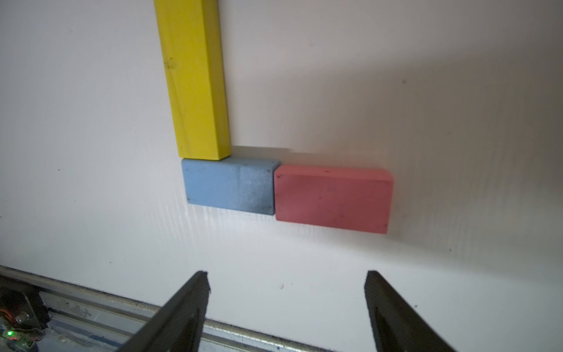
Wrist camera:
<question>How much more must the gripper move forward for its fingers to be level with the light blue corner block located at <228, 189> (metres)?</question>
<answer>0.041 m</answer>
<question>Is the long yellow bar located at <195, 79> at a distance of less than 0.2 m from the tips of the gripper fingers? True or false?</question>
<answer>true</answer>
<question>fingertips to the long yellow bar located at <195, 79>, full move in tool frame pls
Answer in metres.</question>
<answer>left by 0.049 m, up by 0.083 m, forward by 0.055 m</answer>
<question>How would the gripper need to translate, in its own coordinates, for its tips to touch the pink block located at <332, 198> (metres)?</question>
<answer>right by 0.025 m, up by 0.030 m, forward by 0.027 m</answer>
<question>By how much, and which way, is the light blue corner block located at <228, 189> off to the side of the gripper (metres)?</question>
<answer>left by 0.034 m</answer>
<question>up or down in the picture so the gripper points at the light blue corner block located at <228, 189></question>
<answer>up</answer>
